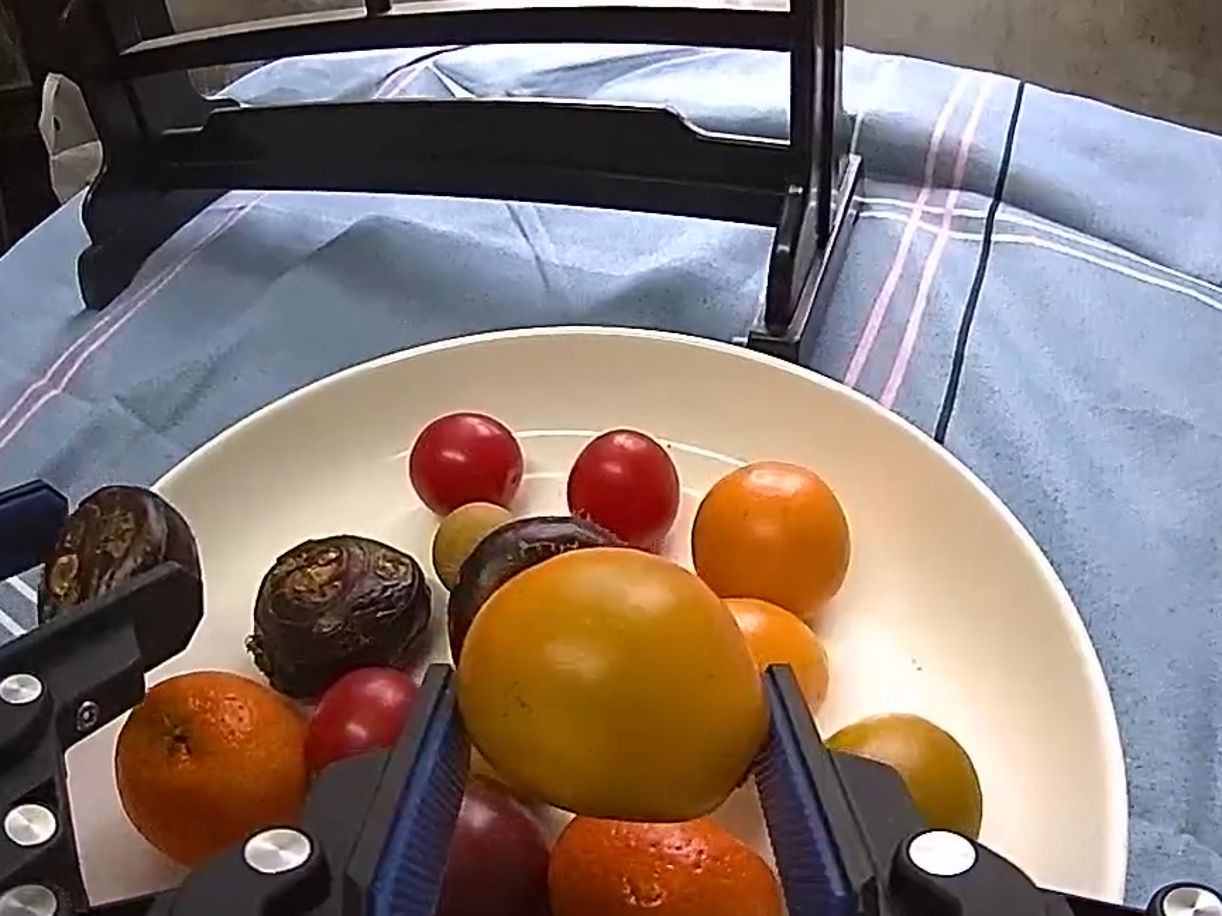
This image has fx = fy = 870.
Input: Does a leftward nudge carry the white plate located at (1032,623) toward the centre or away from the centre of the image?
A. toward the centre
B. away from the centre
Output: A. toward the centre
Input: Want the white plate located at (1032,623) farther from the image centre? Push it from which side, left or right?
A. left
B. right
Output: A. left
